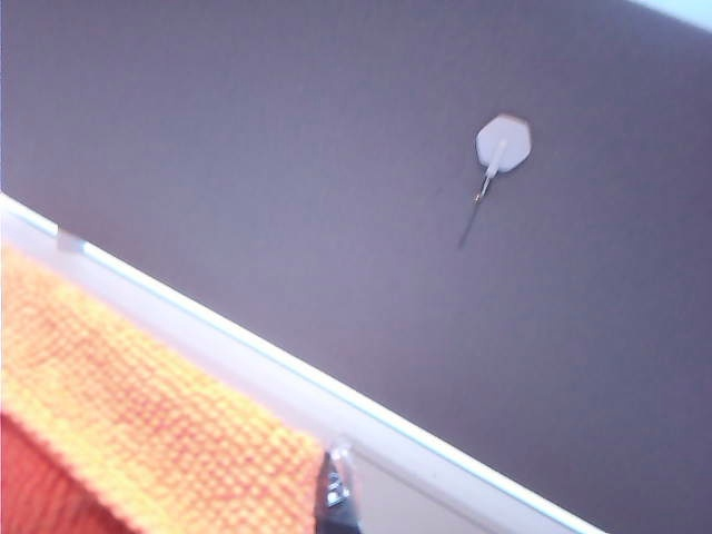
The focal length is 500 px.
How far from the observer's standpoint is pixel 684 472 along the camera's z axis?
347mm

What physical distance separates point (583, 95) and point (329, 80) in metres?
0.15

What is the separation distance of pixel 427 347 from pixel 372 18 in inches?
8.88

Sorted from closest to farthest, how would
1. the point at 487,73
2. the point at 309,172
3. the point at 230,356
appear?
the point at 487,73, the point at 309,172, the point at 230,356

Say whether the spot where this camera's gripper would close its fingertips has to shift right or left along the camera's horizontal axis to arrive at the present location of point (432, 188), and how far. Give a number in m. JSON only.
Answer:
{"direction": "right", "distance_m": 0.054}

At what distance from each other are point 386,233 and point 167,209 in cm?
18.5

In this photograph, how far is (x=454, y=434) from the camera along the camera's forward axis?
0.40 m

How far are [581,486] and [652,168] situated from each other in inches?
9.45

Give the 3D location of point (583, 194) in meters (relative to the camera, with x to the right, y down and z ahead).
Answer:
(0.130, -0.042, 0.300)

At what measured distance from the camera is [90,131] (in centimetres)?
40.5

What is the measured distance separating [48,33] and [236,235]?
0.676ft

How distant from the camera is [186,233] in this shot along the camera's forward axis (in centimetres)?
41.3

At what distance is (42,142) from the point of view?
427 millimetres

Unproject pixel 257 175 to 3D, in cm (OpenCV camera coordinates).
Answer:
(-7.6, -6.6, 36.9)

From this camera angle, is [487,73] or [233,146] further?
[233,146]

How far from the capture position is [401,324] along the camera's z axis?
14.84 inches

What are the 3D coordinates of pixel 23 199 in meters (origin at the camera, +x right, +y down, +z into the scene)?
(-0.308, -0.060, 0.462)

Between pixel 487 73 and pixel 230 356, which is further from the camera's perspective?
pixel 230 356

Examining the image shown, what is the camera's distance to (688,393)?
1.065 feet

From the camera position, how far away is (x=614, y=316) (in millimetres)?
322

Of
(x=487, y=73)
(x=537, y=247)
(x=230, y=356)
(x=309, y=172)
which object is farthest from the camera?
(x=230, y=356)

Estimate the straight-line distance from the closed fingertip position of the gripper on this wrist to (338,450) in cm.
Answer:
31.3

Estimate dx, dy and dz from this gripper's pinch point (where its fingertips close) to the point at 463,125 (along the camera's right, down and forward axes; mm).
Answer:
(70, -122, 212)

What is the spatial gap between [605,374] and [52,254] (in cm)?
46.6

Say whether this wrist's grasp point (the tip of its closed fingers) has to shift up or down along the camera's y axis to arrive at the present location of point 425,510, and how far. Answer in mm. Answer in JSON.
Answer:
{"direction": "down", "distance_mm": 142}

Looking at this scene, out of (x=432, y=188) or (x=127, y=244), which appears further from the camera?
(x=127, y=244)

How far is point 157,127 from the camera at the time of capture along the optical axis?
383mm
